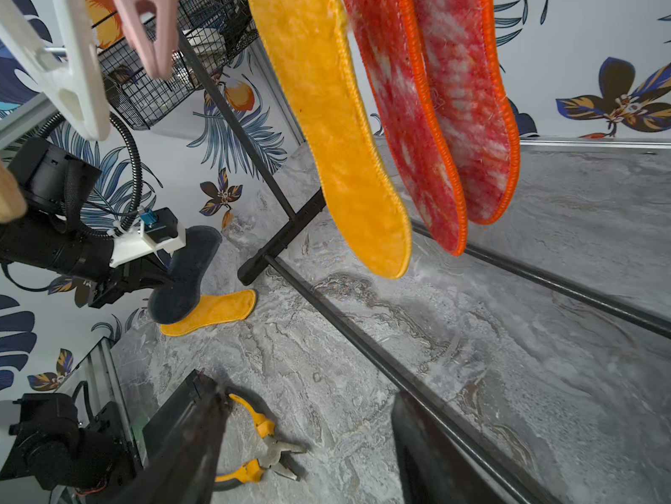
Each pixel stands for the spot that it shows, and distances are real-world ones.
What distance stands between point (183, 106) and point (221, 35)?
192 mm

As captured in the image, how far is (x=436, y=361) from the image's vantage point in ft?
1.124

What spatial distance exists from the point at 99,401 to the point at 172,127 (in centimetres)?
55.4

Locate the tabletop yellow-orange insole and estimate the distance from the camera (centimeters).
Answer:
(208, 313), 53.7 centimeters

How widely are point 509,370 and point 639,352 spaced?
0.342 ft

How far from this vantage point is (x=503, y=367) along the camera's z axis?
12.48 inches

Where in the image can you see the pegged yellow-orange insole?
(346, 153)

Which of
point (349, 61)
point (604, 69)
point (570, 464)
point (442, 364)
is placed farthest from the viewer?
point (604, 69)

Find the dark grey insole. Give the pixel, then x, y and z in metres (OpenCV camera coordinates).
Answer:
(188, 271), at (-0.239, 0.029, 0.438)

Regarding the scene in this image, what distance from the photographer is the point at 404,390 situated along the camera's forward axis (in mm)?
318

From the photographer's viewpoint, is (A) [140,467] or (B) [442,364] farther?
(A) [140,467]

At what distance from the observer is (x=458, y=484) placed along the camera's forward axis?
0.064 meters

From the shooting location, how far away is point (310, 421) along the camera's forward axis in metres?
0.351

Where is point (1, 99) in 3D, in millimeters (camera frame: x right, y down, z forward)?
(-558, -238, 416)

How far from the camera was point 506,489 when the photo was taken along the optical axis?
0.855 feet

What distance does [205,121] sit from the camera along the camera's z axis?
2.193 ft

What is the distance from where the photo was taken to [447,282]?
15.65 inches

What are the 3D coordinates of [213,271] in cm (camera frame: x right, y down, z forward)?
(-28.0, 4.0, 62.3)

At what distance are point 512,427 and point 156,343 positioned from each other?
592 millimetres

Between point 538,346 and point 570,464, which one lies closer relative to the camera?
point 570,464
